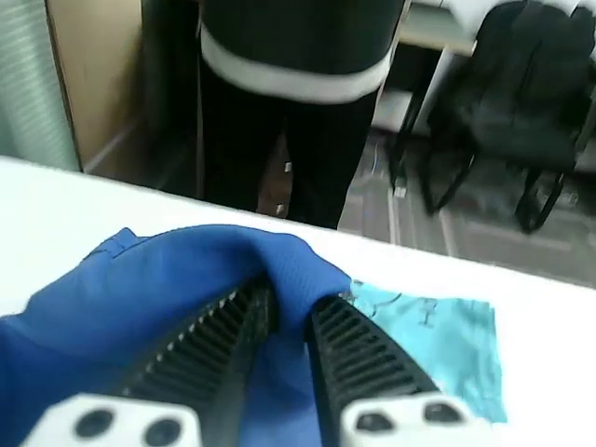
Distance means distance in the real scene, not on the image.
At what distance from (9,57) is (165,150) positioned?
862mm

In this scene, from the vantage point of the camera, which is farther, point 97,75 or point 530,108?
point 530,108

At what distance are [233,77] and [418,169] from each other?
1518 mm

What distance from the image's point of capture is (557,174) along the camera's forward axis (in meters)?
1.767

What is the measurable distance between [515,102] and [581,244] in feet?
2.331

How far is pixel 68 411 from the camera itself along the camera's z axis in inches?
2.83

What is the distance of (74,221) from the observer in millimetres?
488

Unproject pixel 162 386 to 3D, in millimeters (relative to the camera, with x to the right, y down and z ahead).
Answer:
(-29, 33, 85)

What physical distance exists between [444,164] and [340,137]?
140.7 centimetres

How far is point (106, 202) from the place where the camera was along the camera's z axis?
524 mm

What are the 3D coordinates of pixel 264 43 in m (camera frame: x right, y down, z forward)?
(-0.075, -0.319, 0.745)

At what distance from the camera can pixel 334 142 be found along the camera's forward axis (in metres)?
0.939

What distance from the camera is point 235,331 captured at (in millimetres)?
104

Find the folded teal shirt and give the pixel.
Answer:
[425, 341]

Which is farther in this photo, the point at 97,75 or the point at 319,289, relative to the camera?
the point at 97,75

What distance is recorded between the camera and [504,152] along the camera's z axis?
168.5cm

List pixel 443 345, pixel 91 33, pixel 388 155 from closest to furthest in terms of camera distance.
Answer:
1. pixel 443 345
2. pixel 91 33
3. pixel 388 155

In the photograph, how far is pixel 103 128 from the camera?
1524mm
